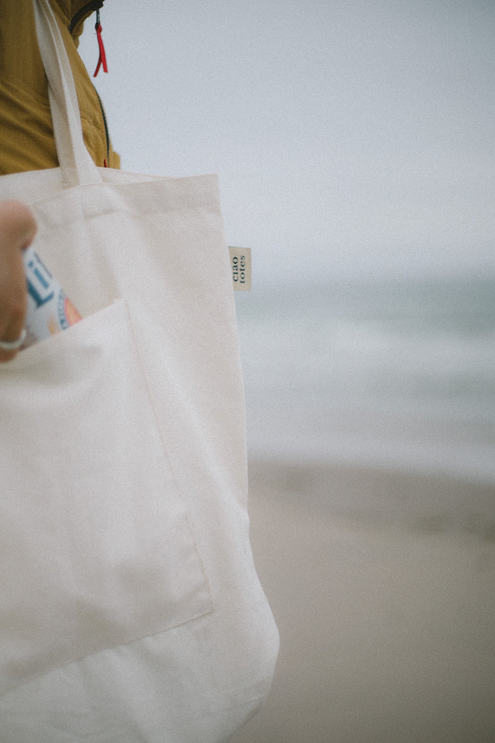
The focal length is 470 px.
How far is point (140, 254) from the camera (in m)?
0.374
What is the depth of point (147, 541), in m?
0.327
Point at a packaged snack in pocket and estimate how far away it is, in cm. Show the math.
Location: (45, 302)
Edge pixels: (32, 245), (51, 335)
Apparent size = sqrt((51 - 32)^2 + (335 - 245)^2) = 92 px
Real size ≈ 5.3 cm
Distance = focal length * real size / apparent size = 470 * 5.3 / 92 = 27.1 cm
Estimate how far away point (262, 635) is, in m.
0.383
